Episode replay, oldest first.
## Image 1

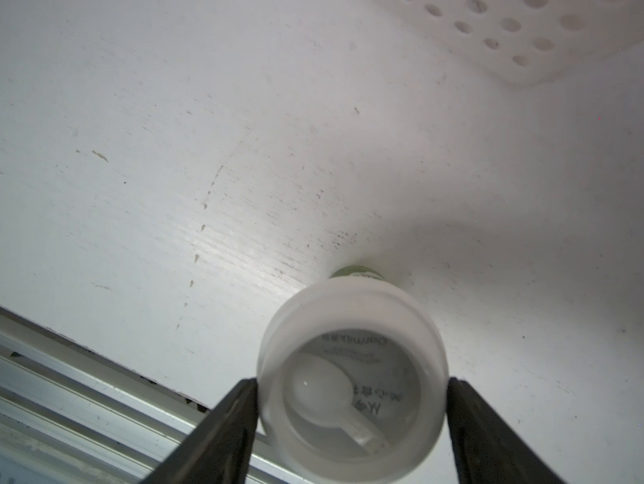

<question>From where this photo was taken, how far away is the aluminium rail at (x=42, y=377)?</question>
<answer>approx. 20.7 cm</answer>
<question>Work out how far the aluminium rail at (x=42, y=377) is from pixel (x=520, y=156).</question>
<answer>approx. 33.5 cm</answer>
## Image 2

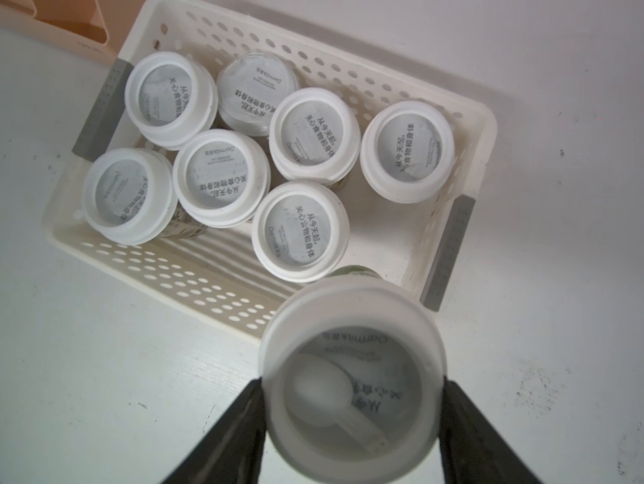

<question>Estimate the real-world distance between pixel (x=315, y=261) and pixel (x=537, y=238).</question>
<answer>approx. 22.6 cm</answer>
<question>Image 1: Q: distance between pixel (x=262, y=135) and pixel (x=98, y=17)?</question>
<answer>approx. 10.4 cm</answer>
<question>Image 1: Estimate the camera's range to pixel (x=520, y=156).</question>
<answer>approx. 14.0 cm</answer>
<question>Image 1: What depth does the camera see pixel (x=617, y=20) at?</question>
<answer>approx. 7.0 cm</answer>
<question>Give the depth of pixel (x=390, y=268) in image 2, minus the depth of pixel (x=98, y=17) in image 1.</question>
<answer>10.7 cm</answer>
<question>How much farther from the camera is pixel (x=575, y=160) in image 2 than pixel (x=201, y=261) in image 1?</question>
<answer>7.6 cm</answer>
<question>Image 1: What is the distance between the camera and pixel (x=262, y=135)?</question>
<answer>approx. 15.7 cm</answer>
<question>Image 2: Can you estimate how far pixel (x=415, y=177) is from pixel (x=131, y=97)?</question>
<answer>approx. 23.3 cm</answer>
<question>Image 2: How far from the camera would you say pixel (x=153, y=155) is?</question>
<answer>approx. 22.8 cm</answer>
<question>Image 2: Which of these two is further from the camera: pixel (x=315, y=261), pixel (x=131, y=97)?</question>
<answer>pixel (x=131, y=97)</answer>
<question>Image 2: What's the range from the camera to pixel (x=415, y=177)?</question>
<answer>approx. 20.0 cm</answer>
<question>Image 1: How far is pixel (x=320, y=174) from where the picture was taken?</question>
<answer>approx. 15.6 cm</answer>
